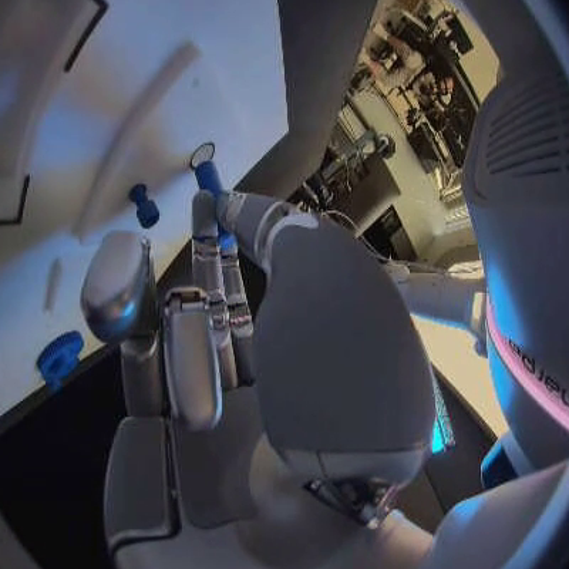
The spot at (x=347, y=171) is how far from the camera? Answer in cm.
129.2

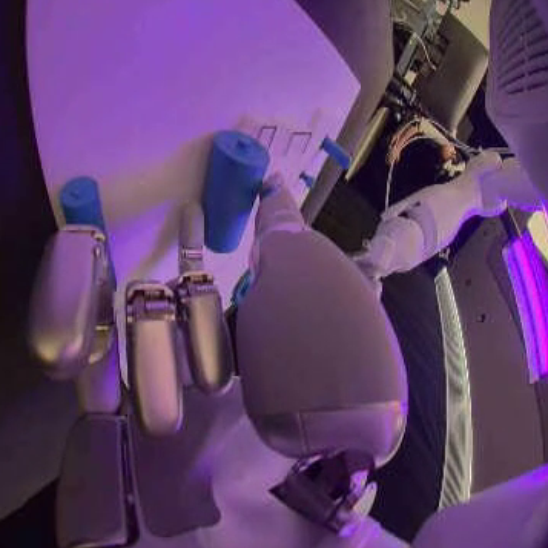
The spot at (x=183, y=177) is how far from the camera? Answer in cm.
10.1

